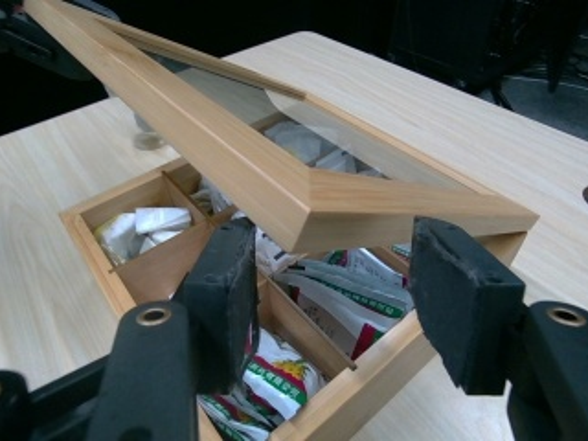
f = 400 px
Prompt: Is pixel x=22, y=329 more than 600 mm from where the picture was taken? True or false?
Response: False

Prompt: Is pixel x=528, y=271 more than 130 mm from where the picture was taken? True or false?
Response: True

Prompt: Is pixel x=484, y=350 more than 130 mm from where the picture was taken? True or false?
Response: False

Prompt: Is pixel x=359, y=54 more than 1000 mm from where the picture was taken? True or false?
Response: False

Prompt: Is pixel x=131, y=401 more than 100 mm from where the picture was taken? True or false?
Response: False

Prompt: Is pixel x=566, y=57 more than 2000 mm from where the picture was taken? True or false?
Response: False

